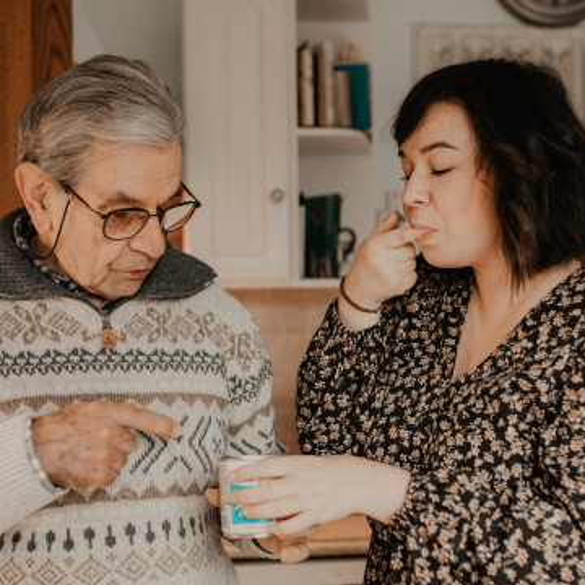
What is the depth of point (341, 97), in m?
2.264
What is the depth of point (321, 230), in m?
2.295
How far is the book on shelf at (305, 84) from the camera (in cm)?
221.3
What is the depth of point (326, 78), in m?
2.227
